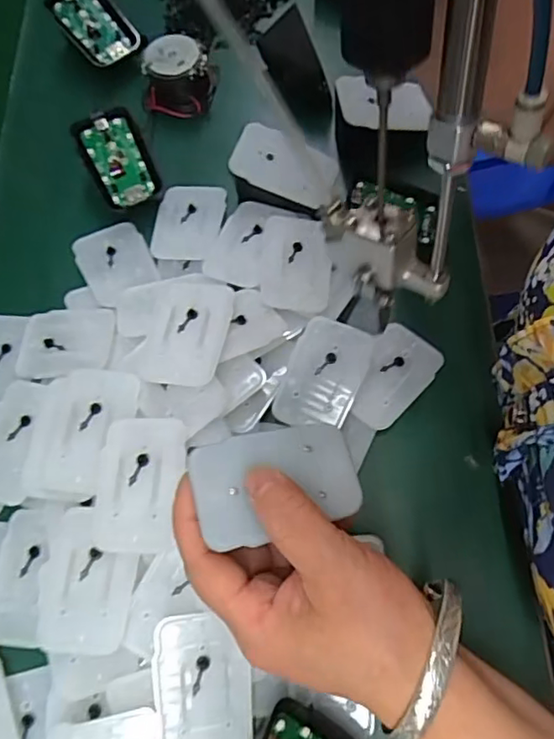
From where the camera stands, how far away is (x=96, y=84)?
48.2cm

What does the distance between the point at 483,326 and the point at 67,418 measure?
9.95 inches

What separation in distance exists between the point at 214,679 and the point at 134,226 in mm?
293

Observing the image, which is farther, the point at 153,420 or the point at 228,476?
the point at 153,420

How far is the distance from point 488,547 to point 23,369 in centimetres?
31.5

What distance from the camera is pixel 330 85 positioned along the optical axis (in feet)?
1.40

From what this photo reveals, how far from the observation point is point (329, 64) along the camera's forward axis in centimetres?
42.7

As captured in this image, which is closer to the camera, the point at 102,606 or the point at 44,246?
the point at 102,606

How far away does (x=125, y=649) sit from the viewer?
1.003 feet

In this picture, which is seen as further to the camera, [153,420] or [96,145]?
[96,145]

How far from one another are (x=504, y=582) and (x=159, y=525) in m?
0.21

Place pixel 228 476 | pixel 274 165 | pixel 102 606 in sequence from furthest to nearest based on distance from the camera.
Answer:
pixel 274 165
pixel 102 606
pixel 228 476

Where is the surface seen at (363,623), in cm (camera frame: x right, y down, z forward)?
(3.1, 9.2, 21.2)

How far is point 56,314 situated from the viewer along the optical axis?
1.284ft

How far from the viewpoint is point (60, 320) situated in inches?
15.28

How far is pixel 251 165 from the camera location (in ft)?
1.29

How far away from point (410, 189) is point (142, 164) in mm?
190

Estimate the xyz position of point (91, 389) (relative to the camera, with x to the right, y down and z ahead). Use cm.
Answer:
(-10.7, 1.1, 34.7)

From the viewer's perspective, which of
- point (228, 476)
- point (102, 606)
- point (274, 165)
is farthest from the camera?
point (274, 165)

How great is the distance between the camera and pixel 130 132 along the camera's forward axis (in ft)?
1.38

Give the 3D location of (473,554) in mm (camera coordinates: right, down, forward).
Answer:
(124, 116, 362)

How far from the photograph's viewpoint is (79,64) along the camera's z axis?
18.65 inches
